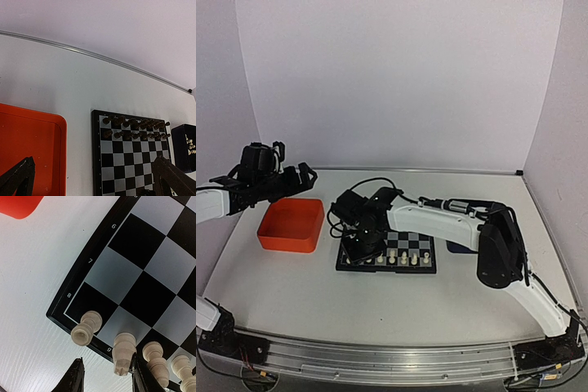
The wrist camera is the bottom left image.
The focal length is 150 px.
Find how much the rook located at (84,329) is above or below the end effector axis, per the wrist camera. Report lengths in centimetres. Use signs: + is down.
-3.2
Does the direction the gripper faces take it within 2.7 centimetres of the knight located at (124,352)?
Yes.
Could you tell me the side and height adjustment to line the gripper up with the bishop located at (155,358), in centimetres? Use signs: + is right and down.
(+3.2, -1.0)
What's the horizontal offset of the rook located at (84,329) from the tool tip in this view, in centimetres? Positive means right.
-1.3
